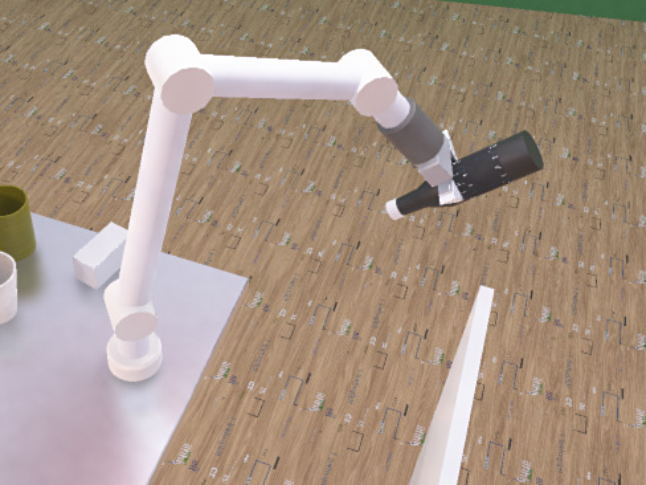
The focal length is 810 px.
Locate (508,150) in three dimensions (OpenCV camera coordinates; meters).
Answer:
(0.255, -0.127, 1.140)

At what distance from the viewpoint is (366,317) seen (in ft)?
8.077

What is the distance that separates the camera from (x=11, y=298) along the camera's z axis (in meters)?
1.186

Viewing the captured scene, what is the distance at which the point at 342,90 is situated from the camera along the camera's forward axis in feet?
3.299

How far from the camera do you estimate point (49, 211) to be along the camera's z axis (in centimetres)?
262.7

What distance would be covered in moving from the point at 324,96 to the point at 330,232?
5.604 feet

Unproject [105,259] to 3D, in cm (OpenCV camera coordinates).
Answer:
(-34.5, 2.6, 126.0)

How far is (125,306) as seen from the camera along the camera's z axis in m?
1.074

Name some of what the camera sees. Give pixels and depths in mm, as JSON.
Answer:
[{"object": "mug", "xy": [8, 228], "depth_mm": 1246}, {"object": "bottle", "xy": [477, 174], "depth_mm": 1163}]

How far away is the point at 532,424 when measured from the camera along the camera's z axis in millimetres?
2266

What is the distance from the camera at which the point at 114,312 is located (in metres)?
1.080

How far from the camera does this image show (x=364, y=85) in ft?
3.328
